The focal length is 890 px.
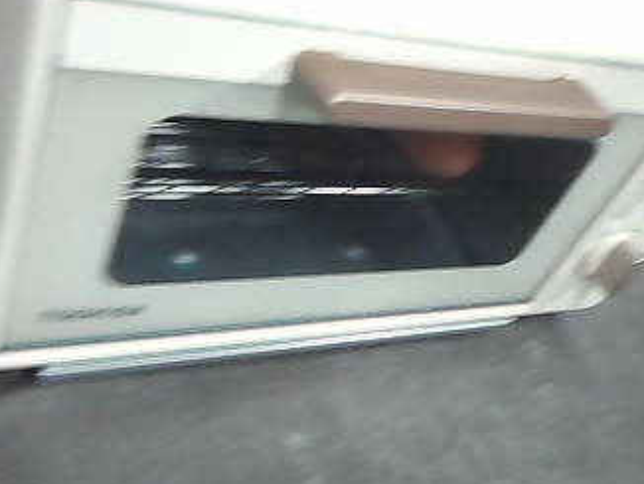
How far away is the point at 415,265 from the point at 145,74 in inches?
7.76

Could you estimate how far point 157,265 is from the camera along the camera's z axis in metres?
0.356

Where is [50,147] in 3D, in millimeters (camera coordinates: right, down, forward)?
(-84, -29, 287)

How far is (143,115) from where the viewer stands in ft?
0.960

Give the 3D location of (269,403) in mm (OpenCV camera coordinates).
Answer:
(-25, 79, 433)

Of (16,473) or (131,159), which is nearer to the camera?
(131,159)

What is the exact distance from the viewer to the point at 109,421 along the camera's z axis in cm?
39.4

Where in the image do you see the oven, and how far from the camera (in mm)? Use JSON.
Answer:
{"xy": [222, 16], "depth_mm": 273}

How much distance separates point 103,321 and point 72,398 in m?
0.049

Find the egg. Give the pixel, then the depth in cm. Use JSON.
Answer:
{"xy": [441, 155], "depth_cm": 38.3}

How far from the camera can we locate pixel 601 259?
1.611 feet

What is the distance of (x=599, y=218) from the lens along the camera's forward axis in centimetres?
46.7

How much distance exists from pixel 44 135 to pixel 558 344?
0.368 meters

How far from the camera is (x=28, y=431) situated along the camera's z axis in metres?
0.376

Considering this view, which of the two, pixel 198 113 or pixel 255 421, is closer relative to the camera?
pixel 198 113

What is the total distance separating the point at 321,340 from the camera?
44.7 centimetres

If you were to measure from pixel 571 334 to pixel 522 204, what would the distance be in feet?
0.540

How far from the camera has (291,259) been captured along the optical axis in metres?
0.394

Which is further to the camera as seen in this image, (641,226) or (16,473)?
(641,226)
